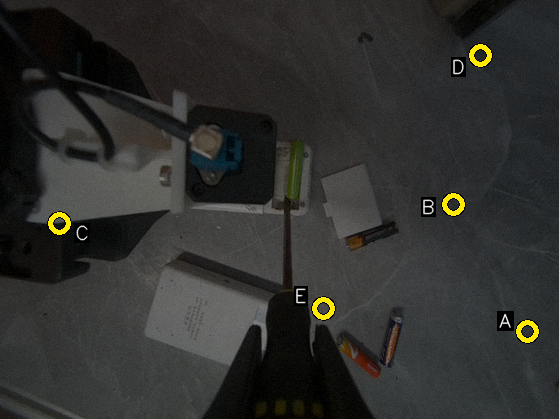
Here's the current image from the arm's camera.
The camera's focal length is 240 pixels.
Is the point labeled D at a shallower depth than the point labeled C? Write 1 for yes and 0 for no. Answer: 0
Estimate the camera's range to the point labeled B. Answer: Somewhere near 19.5cm.
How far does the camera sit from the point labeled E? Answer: I'd say 20.7cm.
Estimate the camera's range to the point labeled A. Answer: Its depth is about 20.2cm.
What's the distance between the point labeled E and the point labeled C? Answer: roughly 18.4cm
